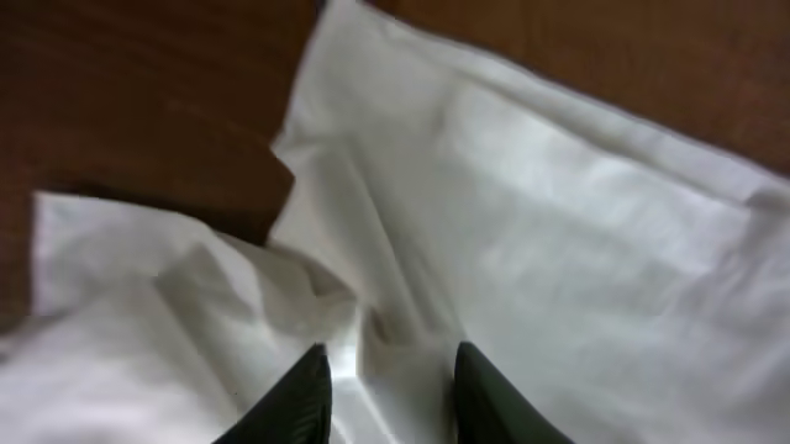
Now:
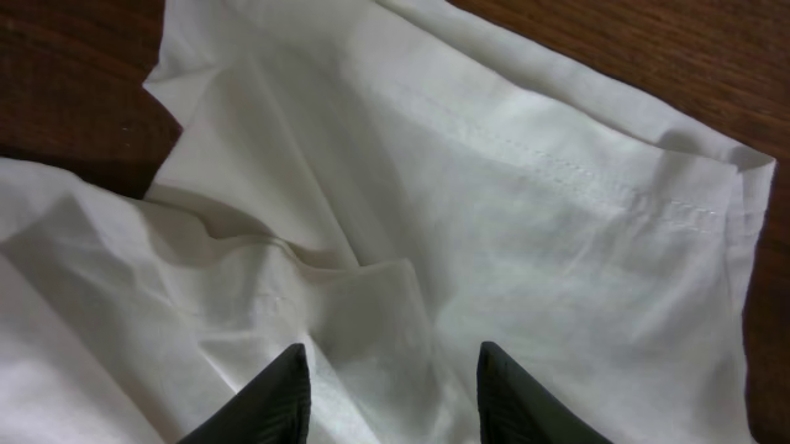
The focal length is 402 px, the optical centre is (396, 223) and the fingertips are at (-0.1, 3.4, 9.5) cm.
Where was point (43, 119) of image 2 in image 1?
[193, 177]
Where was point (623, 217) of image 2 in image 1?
[712, 275]
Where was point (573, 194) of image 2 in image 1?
[658, 251]
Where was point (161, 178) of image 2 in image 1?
[274, 232]
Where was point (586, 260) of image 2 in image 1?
[673, 317]
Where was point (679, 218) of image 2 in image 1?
[775, 278]
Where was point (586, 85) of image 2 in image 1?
[670, 148]
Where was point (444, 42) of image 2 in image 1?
[535, 113]
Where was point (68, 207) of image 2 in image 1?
[201, 255]
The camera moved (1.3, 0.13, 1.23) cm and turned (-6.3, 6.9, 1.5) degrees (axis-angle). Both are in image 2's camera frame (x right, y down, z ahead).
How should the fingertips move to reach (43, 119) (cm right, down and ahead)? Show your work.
Match in image 1: (193, 177)
Lens distortion: small
Corrected for the turn = (193, 177) rotated by (6.3, -6.9, -1.5) degrees = (121, 133)
Shift in x = 121 - 43 = 78 px
Pixels from centre = 121 - 396 = -275 px
Depth = (focal length * move right - pixels from centre * move ahead) / shift = (402 * 1.3 - (-275) * 1.23) / 78 = (522.6 - (-338.25)) / 78 = 860.85 / 78 = 11.0 cm
Right of the camera ≈ -9.8 cm
Down from the camera ≈ -2.9 cm
From the fingertips = (right, down, depth) - fingertips = (-9.8, -2.9, 11.0) - (-0.1, 3.4, 9.5) = (-9.7, -6.3, 1.5) cm
Is that point where the fingertips would close? no
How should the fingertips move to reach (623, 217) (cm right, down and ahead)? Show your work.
Match in image 1: (712, 275)
Lens distortion: small, but there's too little parallax to triangulate reliably
Estimated depth ≈ 11.9 cm
Right of the camera = (x - centre x) * depth / focal length = (623 - 396) * 11.9 / 402 = 6.7 cm
Down from the camera = (y - centre y) * depth / focal length = (217 - 223) * 11.9 / 402 = -0.2 cm
From the fingertips = (right, down, depth) - fingertips = (6.7, -0.2, 11.9) - (-0.1, 3.4, 9.5) = (6.8, -3.6, 2.4) cm
Is that point where the fingertips would close? no
